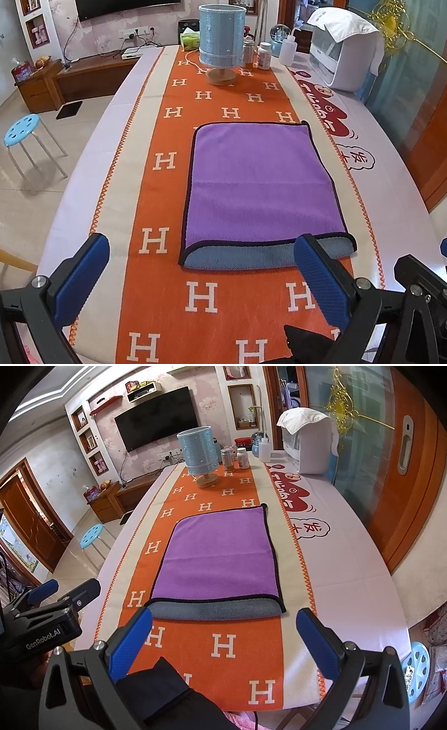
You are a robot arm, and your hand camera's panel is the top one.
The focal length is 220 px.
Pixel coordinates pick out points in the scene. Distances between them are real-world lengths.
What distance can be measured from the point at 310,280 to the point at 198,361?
0.25 meters

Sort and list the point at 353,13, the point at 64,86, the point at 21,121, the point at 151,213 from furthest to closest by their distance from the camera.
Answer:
the point at 64,86 → the point at 21,121 → the point at 353,13 → the point at 151,213

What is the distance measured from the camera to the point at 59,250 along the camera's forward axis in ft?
0.98

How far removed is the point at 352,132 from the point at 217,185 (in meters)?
0.44

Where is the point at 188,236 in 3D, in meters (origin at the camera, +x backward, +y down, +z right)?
(-0.340, 0.087, -0.054)

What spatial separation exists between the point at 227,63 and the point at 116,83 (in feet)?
5.88

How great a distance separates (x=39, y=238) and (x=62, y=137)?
3.245 feet

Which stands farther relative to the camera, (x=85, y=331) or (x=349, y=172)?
(x=349, y=172)

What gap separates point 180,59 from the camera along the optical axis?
0.79 metres

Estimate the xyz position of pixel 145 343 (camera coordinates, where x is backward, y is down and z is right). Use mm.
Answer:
(-234, 228, -100)

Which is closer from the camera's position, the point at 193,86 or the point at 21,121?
the point at 193,86

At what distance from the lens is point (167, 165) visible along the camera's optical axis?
434mm

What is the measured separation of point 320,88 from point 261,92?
0.26m

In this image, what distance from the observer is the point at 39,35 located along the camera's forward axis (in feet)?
4.63

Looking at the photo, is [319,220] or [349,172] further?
[349,172]

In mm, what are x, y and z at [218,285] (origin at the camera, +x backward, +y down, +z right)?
(-301, 151, -5)

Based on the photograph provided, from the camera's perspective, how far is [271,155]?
18.26 inches

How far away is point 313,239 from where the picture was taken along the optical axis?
10.5 cm

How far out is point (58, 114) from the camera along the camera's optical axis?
1.77 meters

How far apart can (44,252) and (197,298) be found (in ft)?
0.95

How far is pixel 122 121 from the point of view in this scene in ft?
1.70

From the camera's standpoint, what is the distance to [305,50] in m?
1.49

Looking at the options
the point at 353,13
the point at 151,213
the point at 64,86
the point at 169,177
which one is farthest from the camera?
the point at 64,86
